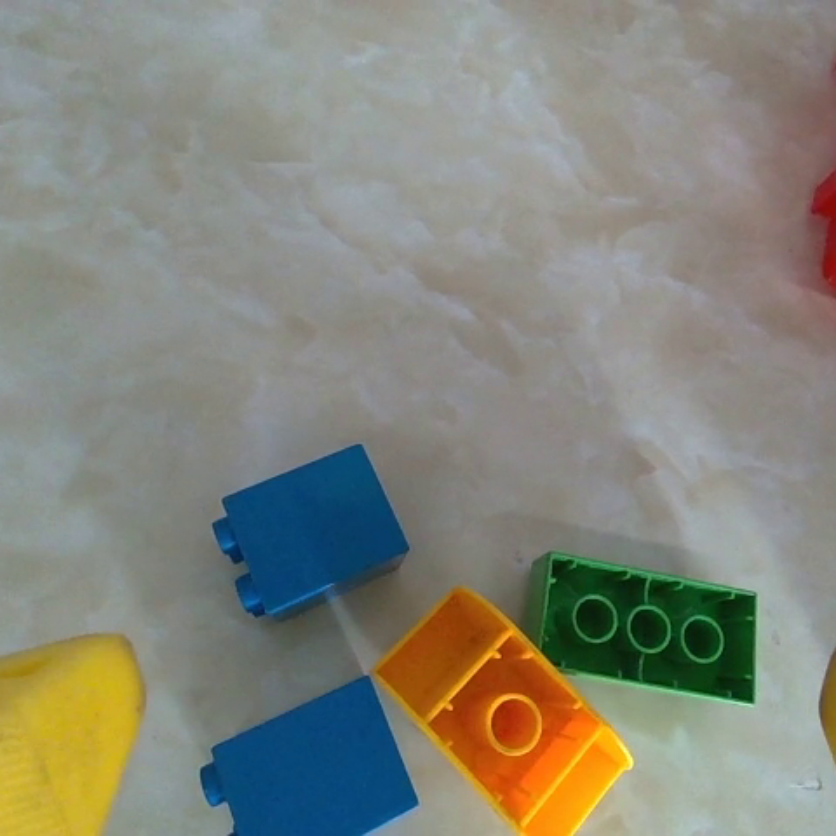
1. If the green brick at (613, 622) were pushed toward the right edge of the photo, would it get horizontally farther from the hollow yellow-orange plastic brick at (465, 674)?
Yes
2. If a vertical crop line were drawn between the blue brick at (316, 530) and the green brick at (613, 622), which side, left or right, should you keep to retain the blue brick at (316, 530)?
Left
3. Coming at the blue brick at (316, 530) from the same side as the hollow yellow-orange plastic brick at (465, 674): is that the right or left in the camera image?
Right
